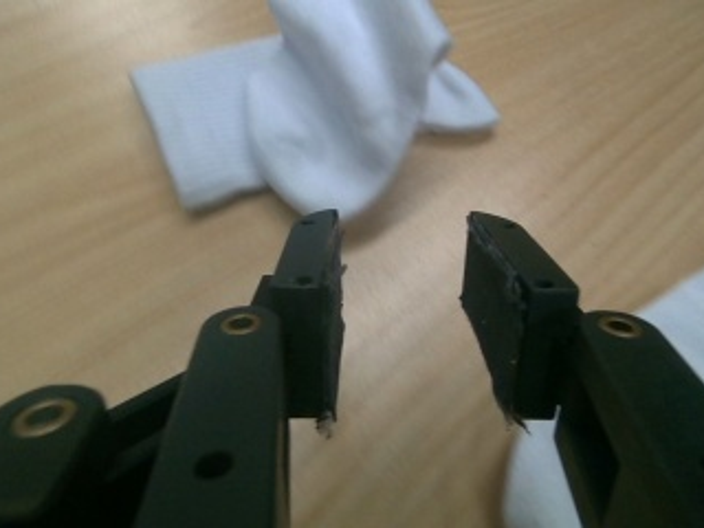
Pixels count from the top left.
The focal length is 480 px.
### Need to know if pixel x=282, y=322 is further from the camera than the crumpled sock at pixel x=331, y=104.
nope

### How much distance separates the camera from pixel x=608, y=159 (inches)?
7.5 inches

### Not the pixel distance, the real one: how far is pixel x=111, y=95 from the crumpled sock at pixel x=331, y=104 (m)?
0.092 metres

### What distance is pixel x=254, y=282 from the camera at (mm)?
160 millimetres

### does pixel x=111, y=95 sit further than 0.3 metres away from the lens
nope

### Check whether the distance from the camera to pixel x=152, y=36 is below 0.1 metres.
nope

